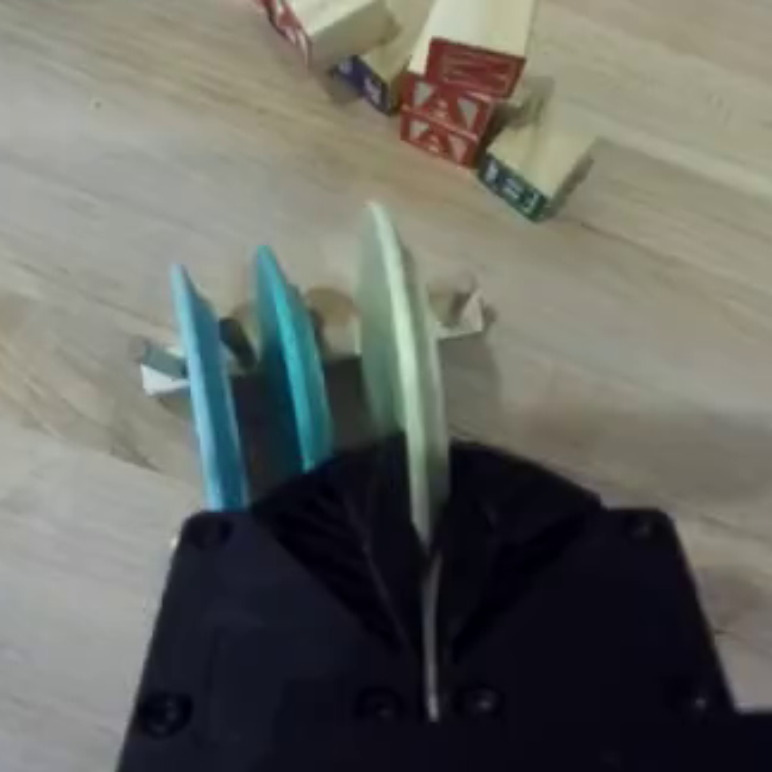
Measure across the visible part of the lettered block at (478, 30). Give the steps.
True size ~ 3.0 cm
Opposite edges: (428, 19), (528, 41)
Apparent size = sqrt((528 - 428)**2 + (41 - 19)**2) = 102 px
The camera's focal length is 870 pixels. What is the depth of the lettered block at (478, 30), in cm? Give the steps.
Depth = focal length * true size / apparent size = 870 * 3.0 / 102 = 25.6 cm
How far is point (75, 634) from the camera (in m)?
0.319
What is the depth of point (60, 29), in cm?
33.9
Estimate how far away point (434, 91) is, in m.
0.291
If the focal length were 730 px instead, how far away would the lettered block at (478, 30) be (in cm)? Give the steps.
Depth = focal length * true size / apparent size = 730 * 3.0 / 102 = 21.5 cm
